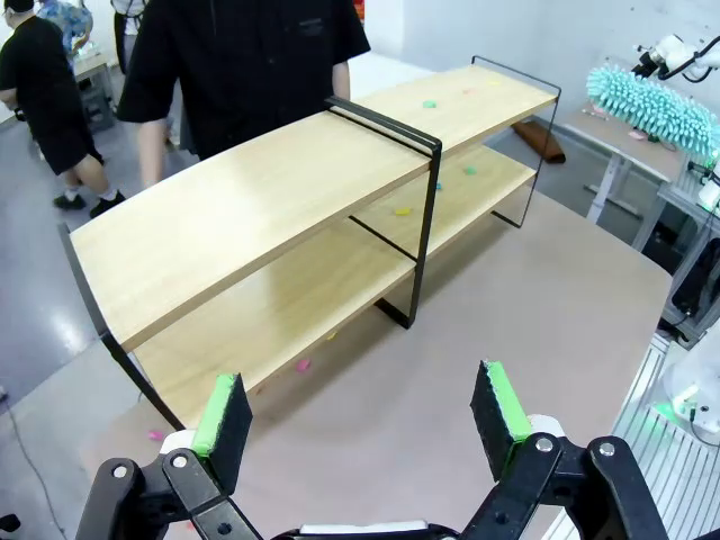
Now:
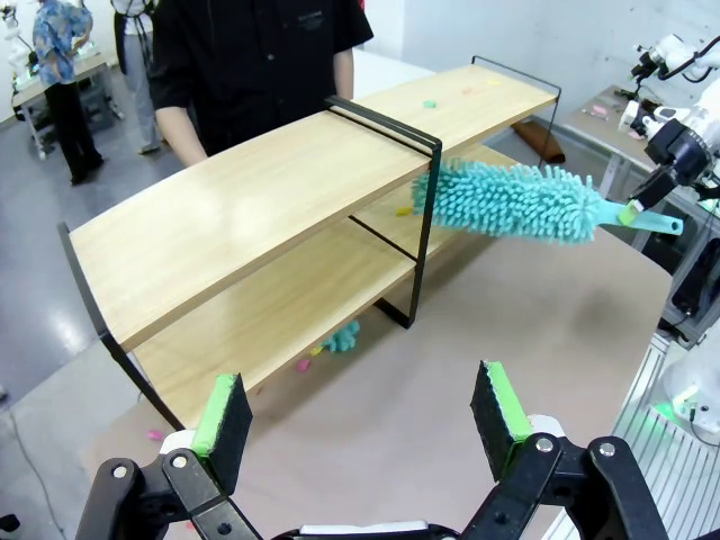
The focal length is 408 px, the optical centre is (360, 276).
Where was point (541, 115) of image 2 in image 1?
[541, 115]
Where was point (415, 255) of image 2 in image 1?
[415, 256]
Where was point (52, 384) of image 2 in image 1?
[52, 384]
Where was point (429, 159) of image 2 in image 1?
[429, 159]
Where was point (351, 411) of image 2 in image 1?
[351, 411]
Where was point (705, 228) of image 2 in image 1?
[706, 228]
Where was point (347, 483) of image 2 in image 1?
[347, 482]
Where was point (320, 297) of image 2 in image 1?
[320, 297]
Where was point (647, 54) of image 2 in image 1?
[647, 54]
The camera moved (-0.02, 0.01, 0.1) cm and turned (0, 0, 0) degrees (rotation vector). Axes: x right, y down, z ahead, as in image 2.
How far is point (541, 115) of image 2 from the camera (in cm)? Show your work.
Same point in image 1: (541, 115)
Lens distortion: too large to triangulate
Depth ≈ 302.7 cm
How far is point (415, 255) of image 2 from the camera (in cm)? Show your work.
Same point in image 1: (415, 256)
Lens distortion: small
Corrected for the turn = (415, 256) rotated by (0, 0, 0) degrees = (415, 256)
Disparity in y = 256 − 255 = 1 px, too small to triangulate
Depth ≈ 61.6 cm
